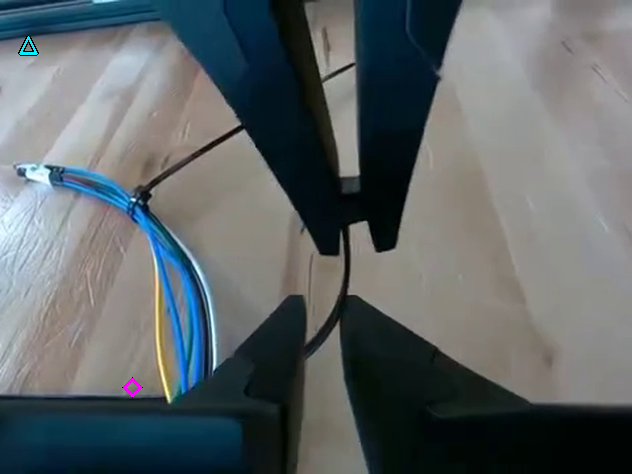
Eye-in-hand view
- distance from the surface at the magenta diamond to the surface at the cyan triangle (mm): 406
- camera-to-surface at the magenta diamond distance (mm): 163
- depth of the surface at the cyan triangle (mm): 399
